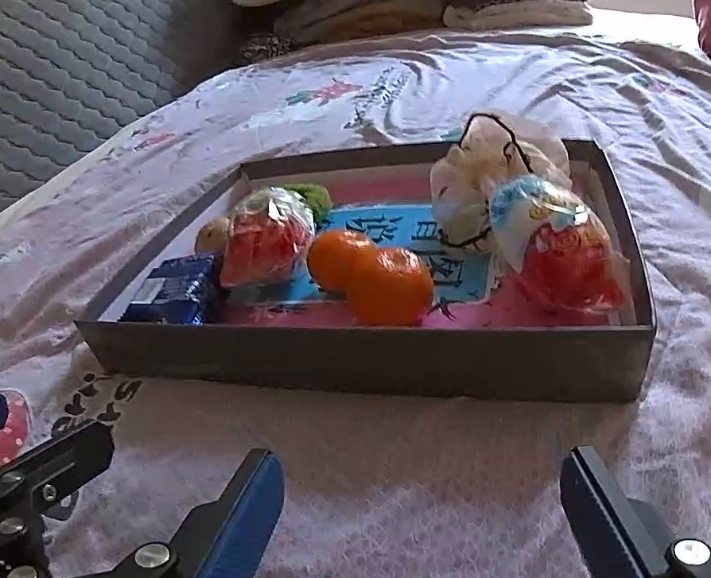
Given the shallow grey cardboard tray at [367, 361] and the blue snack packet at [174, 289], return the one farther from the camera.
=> the blue snack packet
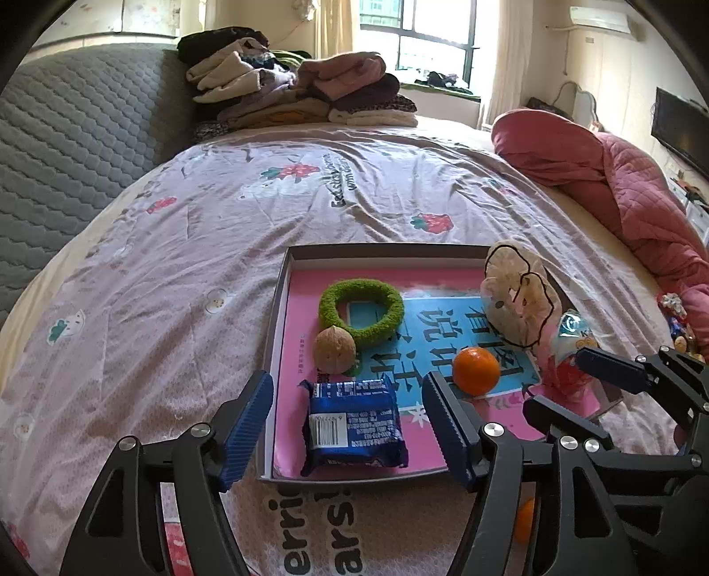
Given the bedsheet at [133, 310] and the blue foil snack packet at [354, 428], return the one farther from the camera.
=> the bedsheet
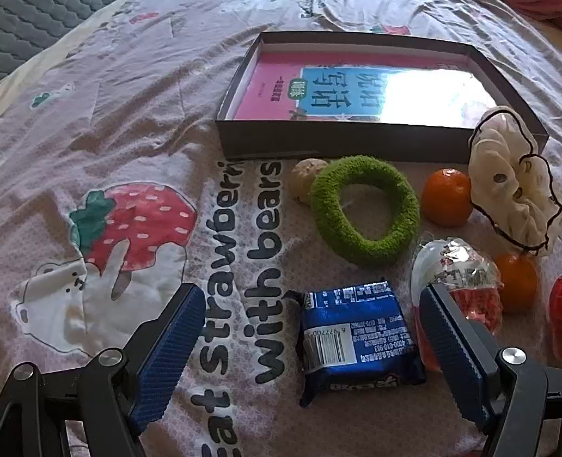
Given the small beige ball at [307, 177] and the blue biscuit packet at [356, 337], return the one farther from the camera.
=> the small beige ball
